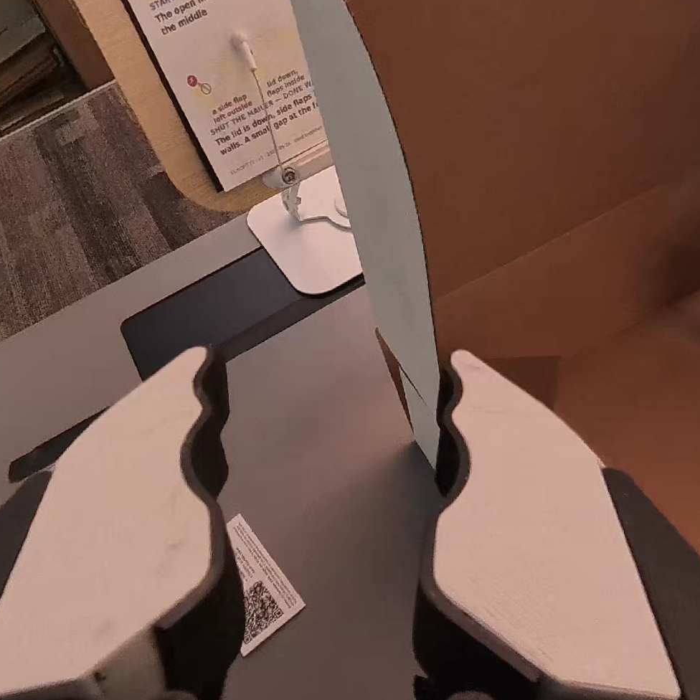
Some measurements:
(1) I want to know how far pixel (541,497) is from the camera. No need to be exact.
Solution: 9 centimeters
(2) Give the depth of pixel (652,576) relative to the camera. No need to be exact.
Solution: 7 centimeters
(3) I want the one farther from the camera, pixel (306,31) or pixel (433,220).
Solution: pixel (433,220)
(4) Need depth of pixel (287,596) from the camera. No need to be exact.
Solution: 38 centimeters
